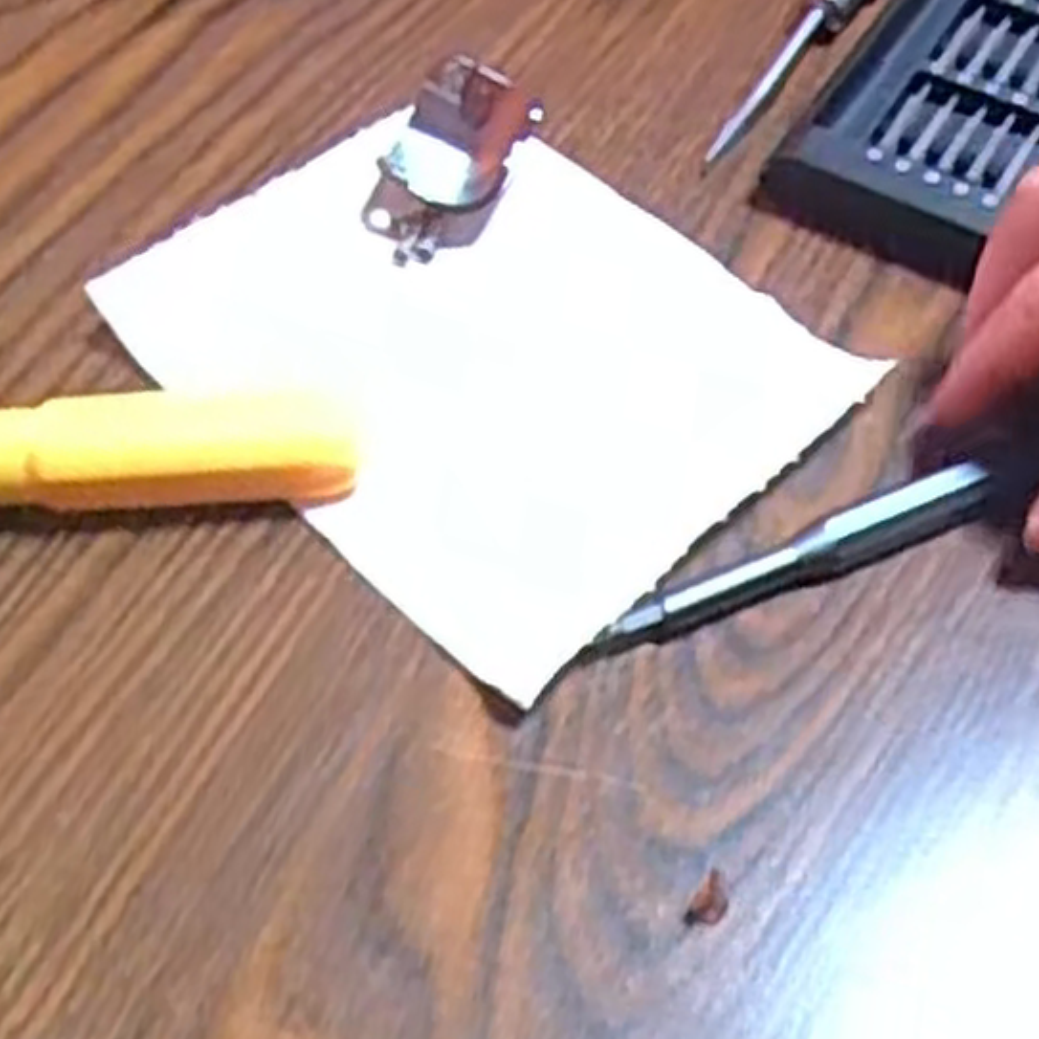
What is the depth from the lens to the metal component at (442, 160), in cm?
33.3
